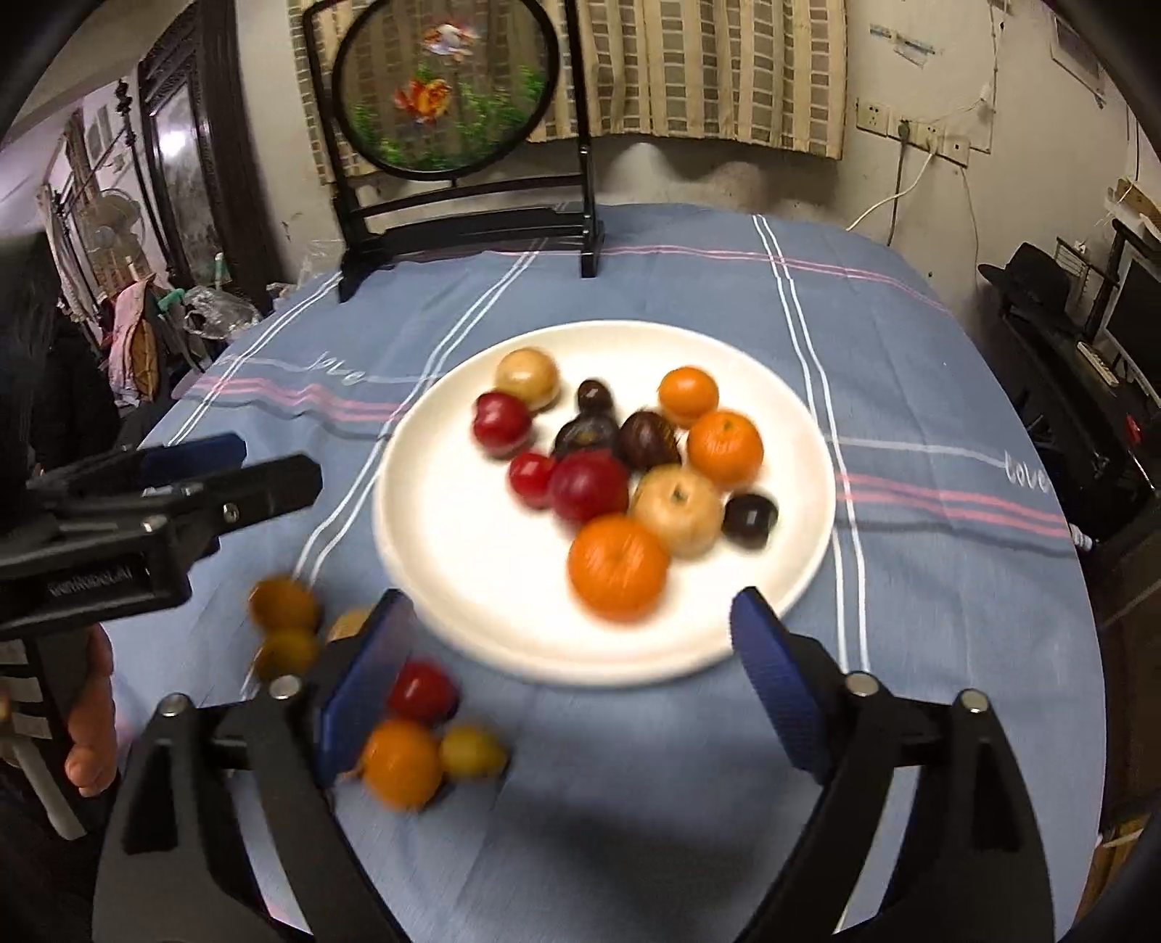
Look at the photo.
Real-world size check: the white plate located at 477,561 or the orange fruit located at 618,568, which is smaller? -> the orange fruit
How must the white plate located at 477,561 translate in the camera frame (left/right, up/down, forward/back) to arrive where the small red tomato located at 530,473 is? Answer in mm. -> 28mm right; 47mm up; 1mm forward
